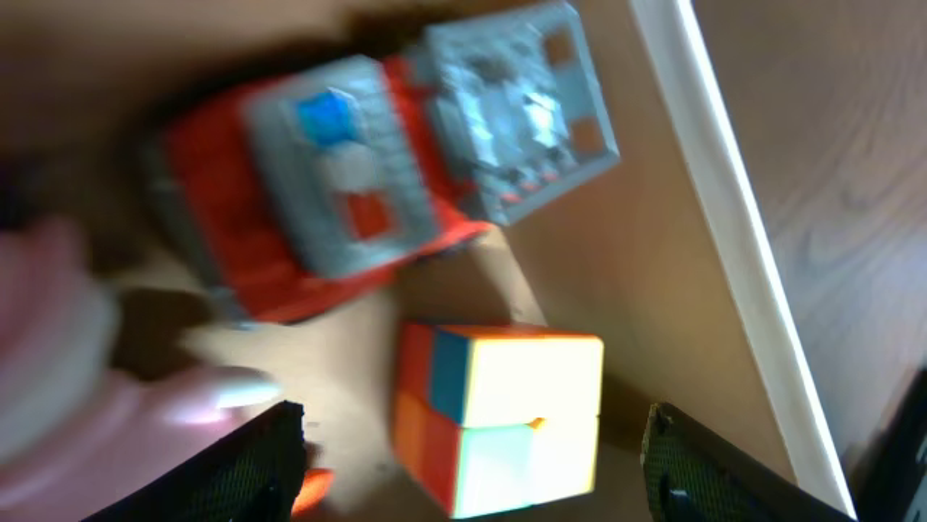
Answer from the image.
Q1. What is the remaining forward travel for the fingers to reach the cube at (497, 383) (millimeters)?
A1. 35

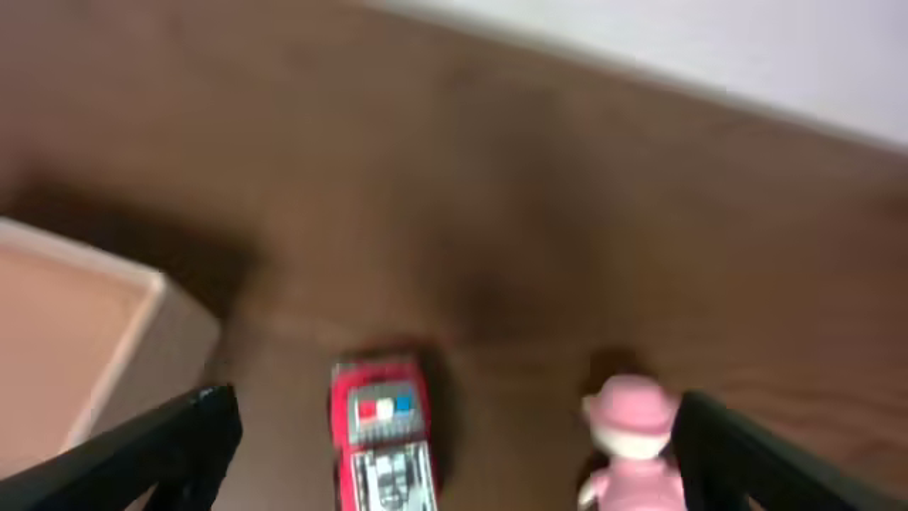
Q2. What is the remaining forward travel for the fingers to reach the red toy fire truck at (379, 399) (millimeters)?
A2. 120

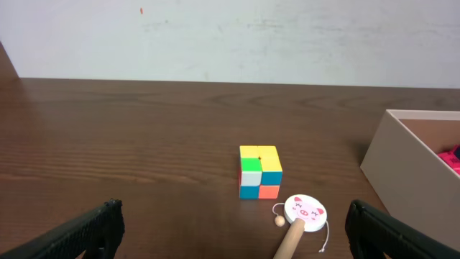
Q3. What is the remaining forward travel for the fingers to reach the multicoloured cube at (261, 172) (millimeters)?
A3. 157

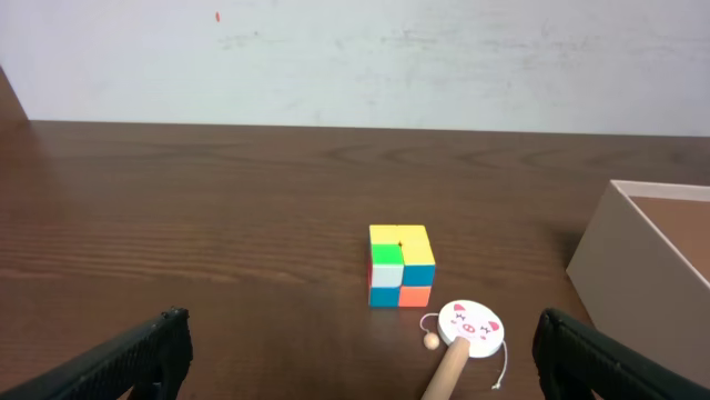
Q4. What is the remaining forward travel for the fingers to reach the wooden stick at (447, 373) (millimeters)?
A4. 97

